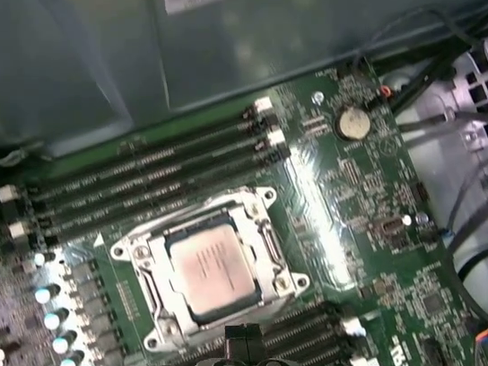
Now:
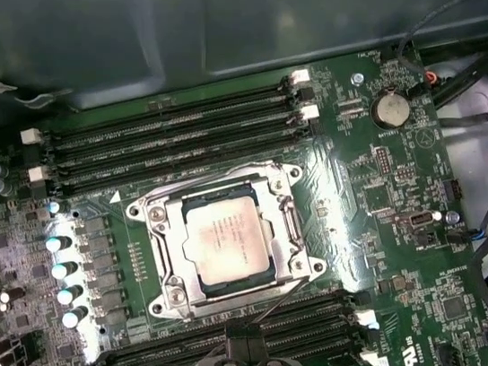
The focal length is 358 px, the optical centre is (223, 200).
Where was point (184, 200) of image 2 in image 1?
[166, 235]
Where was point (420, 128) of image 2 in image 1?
[382, 137]
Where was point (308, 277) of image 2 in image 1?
[293, 294]
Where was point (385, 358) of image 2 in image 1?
[375, 360]
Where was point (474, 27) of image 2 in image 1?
[420, 36]
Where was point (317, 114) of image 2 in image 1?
[282, 138]
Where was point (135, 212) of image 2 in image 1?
[120, 252]
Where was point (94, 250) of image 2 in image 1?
[84, 295]
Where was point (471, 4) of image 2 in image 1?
[413, 20]
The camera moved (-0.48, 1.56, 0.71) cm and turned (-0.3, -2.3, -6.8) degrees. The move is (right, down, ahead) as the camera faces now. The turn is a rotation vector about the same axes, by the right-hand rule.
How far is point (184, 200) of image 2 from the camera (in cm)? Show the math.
Same point in image 1: (166, 235)
Lens distortion: small
Without the rotation = (166, 235) rotated by (0.3, 2.3, 6.8) degrees = (177, 227)
Disparity in y = 227 − 200 = 27 px
Pixels from centre = 227 − 200 = 27 px
Depth = (focal length × move down − pixels from centre × move ahead) ÷ disparity = (358 × 1.56 − 27 × 0.71) ÷ 27 = (558.48 − 19.17) ÷ 27 = 539.31 ÷ 27 = 20.0 cm
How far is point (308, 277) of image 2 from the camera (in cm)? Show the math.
Same point in image 1: (293, 294)
Lens distortion: small
Without the rotation = (293, 294) rotated by (0.3, 2.3, 6.8) degrees = (296, 301)
Disparity in y = 301 − 277 = 24 px
Pixels from centre = 301 − 200 = 101 px
Depth = (focal length × move down − pixels from centre × move ahead) ÷ disparity = (358 × 1.56 − 101 × 0.71) ÷ 24 = (558.48 − 71.71) ÷ 24 = 486.77 ÷ 24 = 20.3 cm
